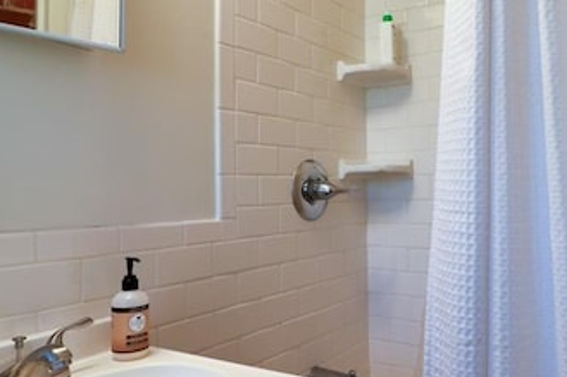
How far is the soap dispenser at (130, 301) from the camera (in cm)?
87.0
